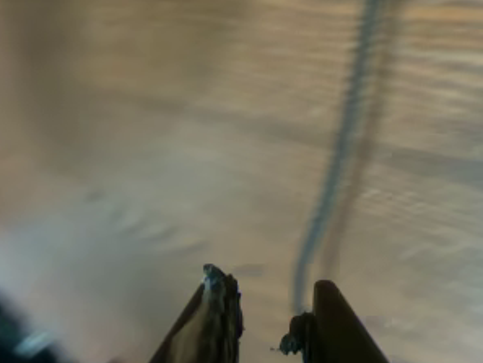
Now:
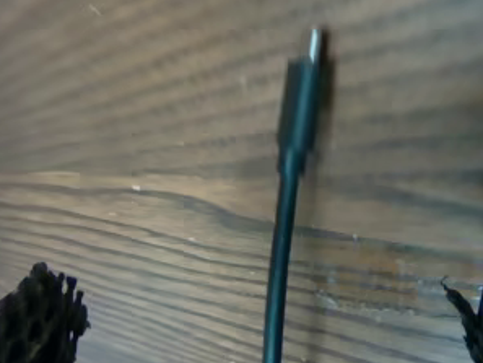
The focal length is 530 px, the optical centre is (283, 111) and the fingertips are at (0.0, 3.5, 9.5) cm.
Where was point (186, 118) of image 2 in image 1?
out of view
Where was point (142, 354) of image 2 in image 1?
[248, 108]
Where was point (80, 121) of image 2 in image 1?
out of view
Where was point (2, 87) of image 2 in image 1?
out of view
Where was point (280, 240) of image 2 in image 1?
[370, 4]
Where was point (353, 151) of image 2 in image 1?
out of view
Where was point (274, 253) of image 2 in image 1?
[364, 15]
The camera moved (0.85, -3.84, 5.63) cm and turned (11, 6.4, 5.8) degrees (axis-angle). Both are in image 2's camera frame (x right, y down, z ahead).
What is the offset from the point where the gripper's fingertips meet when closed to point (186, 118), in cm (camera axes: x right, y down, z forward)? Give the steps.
Same point in image 1: out of view, so can't triangulate
Depth ≈ 15.4 cm
Right of the camera = (x - centre x) · depth / focal length = (186 - 283) · 15.4 / 530 = -2.8 cm
Down from the camera = (y - centre y) · depth / focal length = (118 - 111) · 15.4 / 530 = 0.2 cm
Offset = (right, down, depth) - fingertips = (-2.8, 0.2, 15.4) - (0.0, 3.5, 9.5) = (-2.8, -3.3, 5.9) cm
Between the fingers? no
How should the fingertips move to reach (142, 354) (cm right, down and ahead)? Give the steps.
Same point in image 1: (248, 108)
Lens distortion: small
Corrected for the turn = (248, 108) rotated by (-11, -6.4, -5.8) degrees = (192, 218)
Parallax in y = 218 - 354 = -136 px
Pixels from centre = 218 - 111 = 107 px
Depth = (focal length · move down - pixels from centre · move ahead) / parallax = (530 · (-3.84) - 107 · 5.63) / (-136) = (-2035.2 - 602.41) / (-136) = -2637.61 / (-136) = 19.4 cm
Right of the camera = (x - centre x) · depth / focal length = (142 - 283) · 19.4 / 530 = -5.2 cm
Down from the camera = (y - centre y) · depth / focal length = (354 - 111) · 19.4 / 530 = 8.9 cm
Offset = (right, down, depth) - fingertips = (-5.2, 8.9, 19.4) - (0.0, 3.5, 9.5) = (-5.2, 5.4, 9.9) cm
Between the fingers? no
